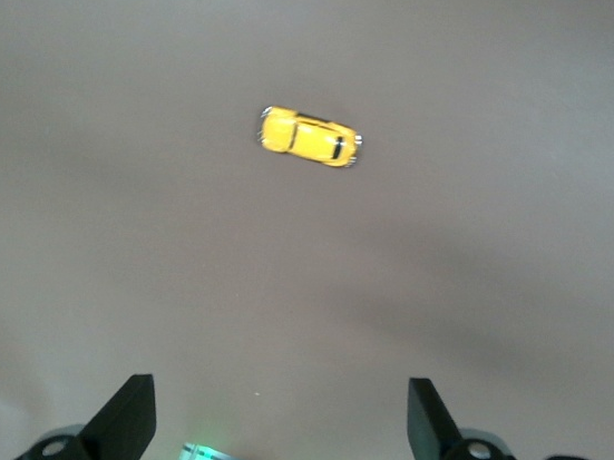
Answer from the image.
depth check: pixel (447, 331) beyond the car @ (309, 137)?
yes

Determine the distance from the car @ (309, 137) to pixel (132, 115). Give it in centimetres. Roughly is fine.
21 centimetres

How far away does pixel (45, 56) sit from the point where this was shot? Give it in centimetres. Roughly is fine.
49 centimetres

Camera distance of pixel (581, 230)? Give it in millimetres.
507 millimetres

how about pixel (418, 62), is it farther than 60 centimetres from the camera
no

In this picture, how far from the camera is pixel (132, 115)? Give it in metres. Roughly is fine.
0.50 metres

